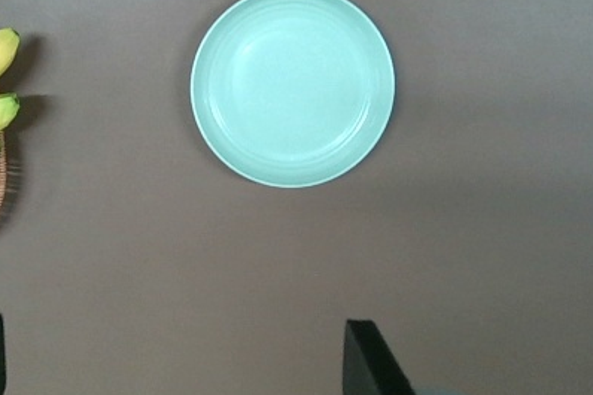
<question>What's the left-right, up-down, front-back correction to get the jaws on the mint-green plate at (291, 75)? Answer in cm.</question>
<answer>right by 9.0 centimeters, up by 8.3 centimeters, forward by 42.8 centimeters</answer>
